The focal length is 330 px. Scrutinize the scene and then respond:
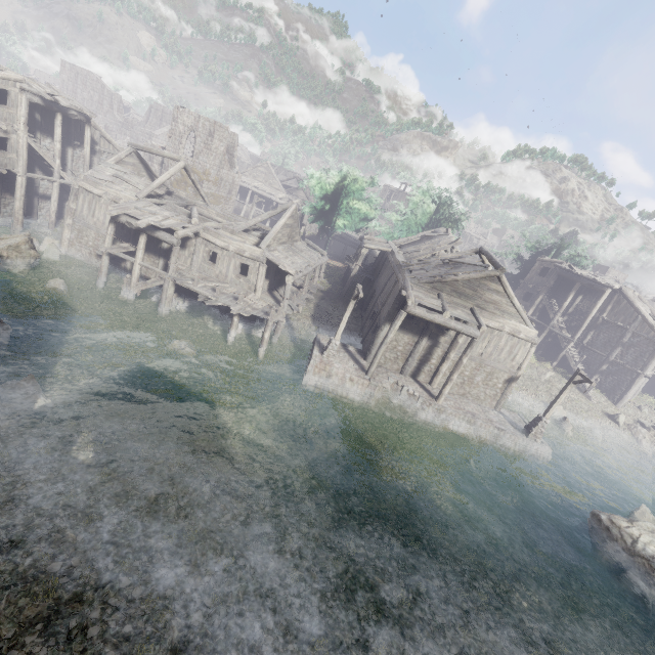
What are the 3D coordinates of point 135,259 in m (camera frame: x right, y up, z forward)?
(-12.07, 4.28, 20.59)

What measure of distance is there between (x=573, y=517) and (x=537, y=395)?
1260cm

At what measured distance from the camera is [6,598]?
22.1ft

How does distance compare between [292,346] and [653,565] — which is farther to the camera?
[292,346]

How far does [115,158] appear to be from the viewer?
24.5 m

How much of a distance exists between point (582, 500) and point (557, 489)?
55.6 inches

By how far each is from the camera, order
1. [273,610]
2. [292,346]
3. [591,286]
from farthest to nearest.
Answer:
[591,286]
[292,346]
[273,610]

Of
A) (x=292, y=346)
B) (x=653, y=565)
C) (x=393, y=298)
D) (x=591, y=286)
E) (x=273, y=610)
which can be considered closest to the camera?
(x=273, y=610)

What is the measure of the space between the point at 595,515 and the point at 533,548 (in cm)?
404

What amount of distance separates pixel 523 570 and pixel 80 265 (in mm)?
30219

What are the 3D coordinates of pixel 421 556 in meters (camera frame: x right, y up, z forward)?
(3.29, -8.03, 11.50)

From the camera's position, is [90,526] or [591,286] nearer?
[90,526]

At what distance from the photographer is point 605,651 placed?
34.1 feet

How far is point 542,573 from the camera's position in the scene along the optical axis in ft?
41.5

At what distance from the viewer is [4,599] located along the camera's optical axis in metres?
6.70

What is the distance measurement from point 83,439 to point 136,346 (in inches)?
267

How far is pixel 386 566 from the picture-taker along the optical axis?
10680 millimetres

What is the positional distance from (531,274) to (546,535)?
26769mm

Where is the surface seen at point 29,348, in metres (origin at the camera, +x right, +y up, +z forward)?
(-13.05, -0.92, 14.33)

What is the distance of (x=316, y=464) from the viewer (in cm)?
1390

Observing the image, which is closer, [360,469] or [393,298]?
[360,469]

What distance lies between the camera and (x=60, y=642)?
253 inches

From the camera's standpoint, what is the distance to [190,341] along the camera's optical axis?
19062 mm
